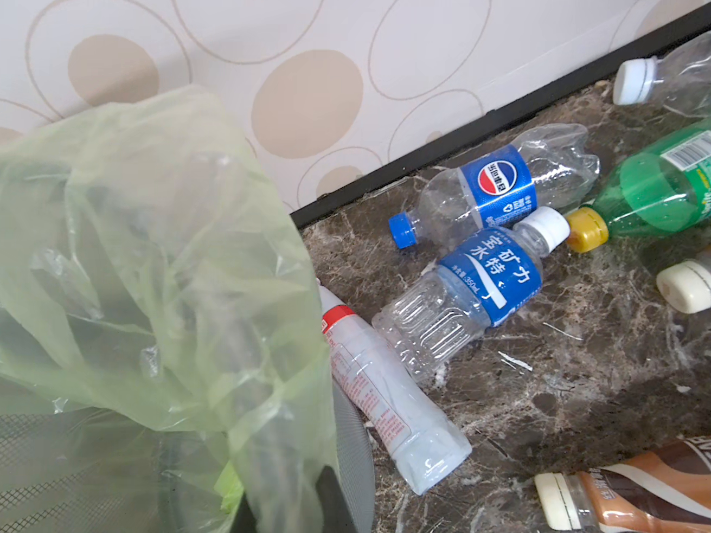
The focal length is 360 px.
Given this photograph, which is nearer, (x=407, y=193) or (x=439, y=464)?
(x=439, y=464)

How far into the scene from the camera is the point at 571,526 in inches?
10.41

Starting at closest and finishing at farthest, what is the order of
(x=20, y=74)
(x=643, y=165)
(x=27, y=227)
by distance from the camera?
(x=27, y=227), (x=20, y=74), (x=643, y=165)

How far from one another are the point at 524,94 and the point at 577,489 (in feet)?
1.11

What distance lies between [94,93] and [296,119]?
164 millimetres

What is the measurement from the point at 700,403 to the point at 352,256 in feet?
0.90

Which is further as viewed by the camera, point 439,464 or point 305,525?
point 439,464

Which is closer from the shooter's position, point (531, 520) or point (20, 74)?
point (20, 74)

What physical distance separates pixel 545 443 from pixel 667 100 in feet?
0.95

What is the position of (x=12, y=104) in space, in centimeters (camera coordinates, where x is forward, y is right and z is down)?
(21.6, -23.6, -10.5)

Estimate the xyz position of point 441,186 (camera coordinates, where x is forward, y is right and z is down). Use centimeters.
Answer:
(33.3, 7.0, -6.3)

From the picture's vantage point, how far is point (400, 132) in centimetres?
40.3

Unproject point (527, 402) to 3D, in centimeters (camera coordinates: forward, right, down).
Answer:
(31.6, 13.3, 10.2)

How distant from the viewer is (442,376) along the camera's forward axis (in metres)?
0.33

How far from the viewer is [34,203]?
106 mm

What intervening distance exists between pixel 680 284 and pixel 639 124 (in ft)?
0.48

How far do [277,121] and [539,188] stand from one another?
22.5 cm

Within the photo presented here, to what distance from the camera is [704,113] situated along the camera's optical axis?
1.171ft

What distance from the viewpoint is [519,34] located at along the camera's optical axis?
362 millimetres

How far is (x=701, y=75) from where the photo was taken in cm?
34.3

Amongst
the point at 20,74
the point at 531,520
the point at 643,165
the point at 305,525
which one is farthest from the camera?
the point at 643,165

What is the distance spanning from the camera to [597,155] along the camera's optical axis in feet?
1.20

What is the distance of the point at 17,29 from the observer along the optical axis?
0.19 meters
